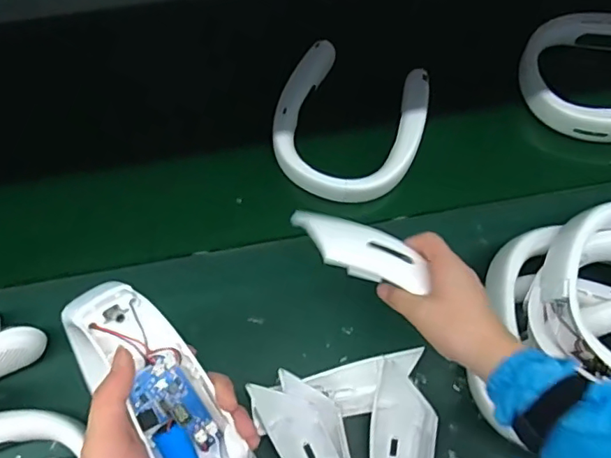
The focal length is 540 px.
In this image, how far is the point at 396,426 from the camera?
21.48 inches

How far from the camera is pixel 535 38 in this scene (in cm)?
74.6

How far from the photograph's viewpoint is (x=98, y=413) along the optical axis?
279 millimetres

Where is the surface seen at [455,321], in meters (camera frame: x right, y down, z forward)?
(0.119, 0.073, 0.427)

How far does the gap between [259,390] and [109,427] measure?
0.859 feet

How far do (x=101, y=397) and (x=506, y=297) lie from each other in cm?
40.1

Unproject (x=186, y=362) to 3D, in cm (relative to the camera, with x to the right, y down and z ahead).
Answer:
(-7.3, 8.2, 33.1)

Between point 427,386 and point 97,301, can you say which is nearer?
point 97,301

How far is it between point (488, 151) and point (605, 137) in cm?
21.6

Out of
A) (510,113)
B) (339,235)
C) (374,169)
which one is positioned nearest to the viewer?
(339,235)

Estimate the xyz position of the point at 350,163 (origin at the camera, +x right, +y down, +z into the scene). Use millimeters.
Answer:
(56, -81, 662)

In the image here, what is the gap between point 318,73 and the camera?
0.71m

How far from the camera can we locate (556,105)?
27.48 inches

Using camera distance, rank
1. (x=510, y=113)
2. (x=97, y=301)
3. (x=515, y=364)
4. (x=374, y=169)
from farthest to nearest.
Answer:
(x=510, y=113), (x=374, y=169), (x=515, y=364), (x=97, y=301)

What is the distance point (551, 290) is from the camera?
518 millimetres

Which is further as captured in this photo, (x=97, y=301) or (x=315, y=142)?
(x=315, y=142)

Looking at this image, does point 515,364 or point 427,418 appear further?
point 427,418

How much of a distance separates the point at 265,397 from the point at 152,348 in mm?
219

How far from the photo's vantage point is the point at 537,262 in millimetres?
557

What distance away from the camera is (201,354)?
1.995ft

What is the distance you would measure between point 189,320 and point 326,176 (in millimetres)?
233

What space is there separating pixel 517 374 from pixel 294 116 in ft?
1.38

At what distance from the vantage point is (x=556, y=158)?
2.711 ft
